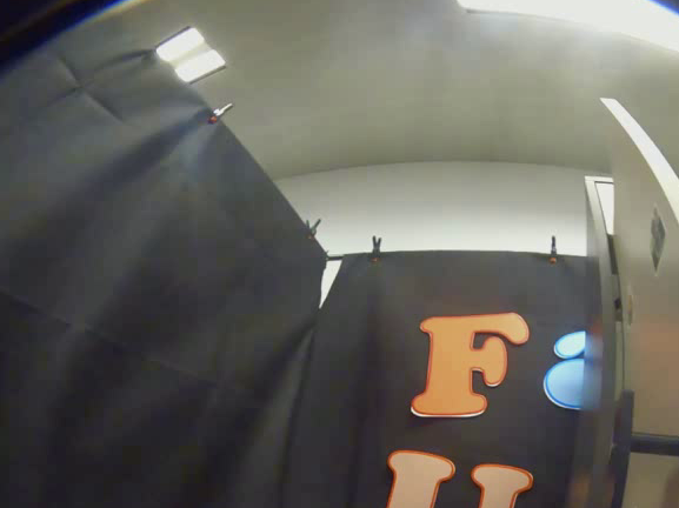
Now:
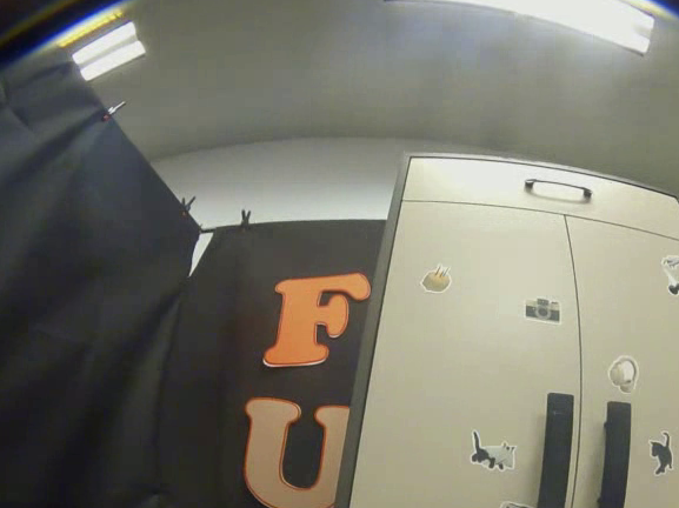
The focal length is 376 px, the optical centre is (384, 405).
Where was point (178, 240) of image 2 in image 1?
[306, 266]
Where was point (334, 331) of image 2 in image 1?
[492, 378]
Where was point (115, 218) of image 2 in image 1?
[237, 235]
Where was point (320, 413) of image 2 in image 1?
[478, 472]
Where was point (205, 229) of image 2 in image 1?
[332, 256]
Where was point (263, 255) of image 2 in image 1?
[401, 288]
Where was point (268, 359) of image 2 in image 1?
[417, 407]
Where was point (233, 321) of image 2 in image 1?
[373, 361]
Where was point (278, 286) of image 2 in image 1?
[423, 324]
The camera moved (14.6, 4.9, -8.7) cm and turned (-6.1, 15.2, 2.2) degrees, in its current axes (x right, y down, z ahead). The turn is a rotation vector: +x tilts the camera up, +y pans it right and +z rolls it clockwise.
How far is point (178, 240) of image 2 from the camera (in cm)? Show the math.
Match in image 1: (306, 266)
Lens distortion: too large to triangulate
Estimated depth ~ 90.3 cm
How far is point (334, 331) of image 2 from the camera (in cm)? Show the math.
Match in image 1: (492, 378)
Lens distortion: too large to triangulate
Estimated depth ~ 94.0 cm
